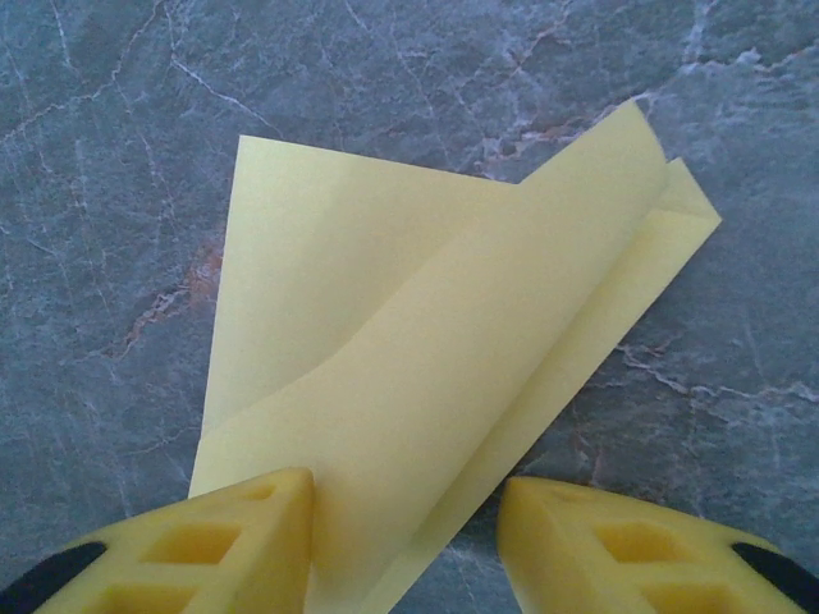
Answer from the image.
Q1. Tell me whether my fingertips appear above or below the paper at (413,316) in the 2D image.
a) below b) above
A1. a

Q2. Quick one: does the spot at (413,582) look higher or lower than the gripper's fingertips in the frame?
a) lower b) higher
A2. a

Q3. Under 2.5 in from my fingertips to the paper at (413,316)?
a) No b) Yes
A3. b

